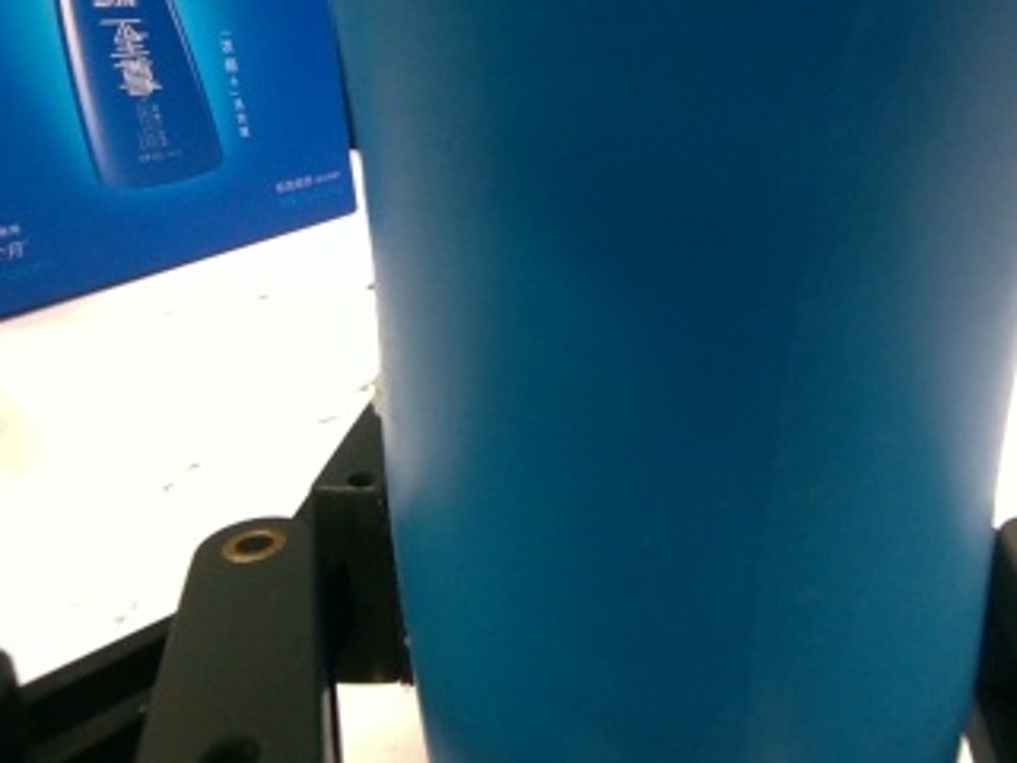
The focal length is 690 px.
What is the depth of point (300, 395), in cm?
25.3
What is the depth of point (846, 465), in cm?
4.8
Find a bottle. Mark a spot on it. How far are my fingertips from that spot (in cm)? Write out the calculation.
Where the fingertips would meet: pixel (609, 433), depth ≈ 11.2 cm
Bottle: pixel (147, 119), depth ≈ 34.9 cm
Forward = object depth - fingertip depth = 34.9 - 11.2 = 23.7 cm
Right of the fingertips ≈ -21.6 cm
Down from the fingertips ≈ -14.3 cm
Straight-line distance = √(forward² + right² + down²) = √(23.7² + (-21.6)² + (-14.3)²) = 35.1 cm
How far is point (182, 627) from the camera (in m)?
0.063
